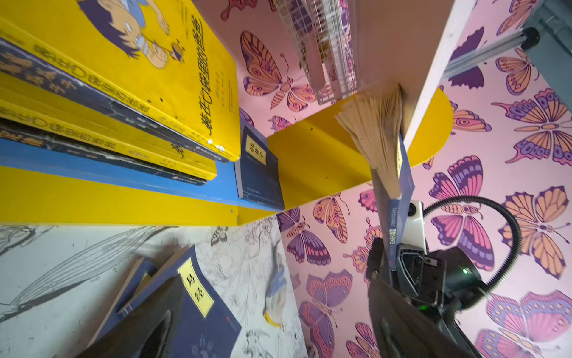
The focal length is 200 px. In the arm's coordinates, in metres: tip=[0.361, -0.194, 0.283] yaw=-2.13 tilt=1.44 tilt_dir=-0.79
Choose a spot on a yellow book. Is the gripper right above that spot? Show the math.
Yellow book: pixel (145, 52)
Spot straight below the gripper: (11, 355)
Gap right in the picture ≈ -0.102 m (measured parallel to the ground, though from here the point appears right of the landing spot)
Gap up in the picture ≈ 0.135 m
Picture right, in the arm's axes = (cos(yaw), sin(yaw)) = (cos(-2.13), sin(-2.13)) = (-0.531, -0.848)
Picture up, in the arm's axes = (-sin(yaw), cos(yaw)) = (0.848, -0.531)
Move = gap right * picture right + gap up * picture up = -0.102 * (-0.531, -0.848) + 0.135 * (0.848, -0.531) = (0.169, 0.015) m
Target = tip + move = (0.361, -0.194) + (0.169, 0.015) = (0.530, -0.179) m
Distance to move = sqrt(0.169^2 + 0.015^2) = 0.170 m
Lined up (within 0.02 m)? 0.170 >= 0.02, so no
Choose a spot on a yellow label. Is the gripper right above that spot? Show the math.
Yellow label: pixel (201, 299)
Spot straight below the gripper: (11, 355)
Gap right in the picture ≈ 0.181 m
Gap up in the picture ≈ 0.090 m
Picture right, in the arm's axes = (cos(yaw), sin(yaw)) = (cos(-2.13), sin(-2.13)) = (-0.531, -0.848)
Picture up, in the arm's axes = (-sin(yaw), cos(yaw)) = (0.848, -0.531)
Move = gap right * picture right + gap up * picture up = 0.181 * (-0.531, -0.848) + 0.090 * (0.848, -0.531) = (-0.020, -0.201) m
Target = tip + move = (0.361, -0.194) + (-0.020, -0.201) = (0.341, -0.395) m
Distance to move = sqrt((-0.020)^2 + (-0.201)^2) = 0.202 m
Lined up (within 0.02 m)? 0.202 >= 0.02, so no
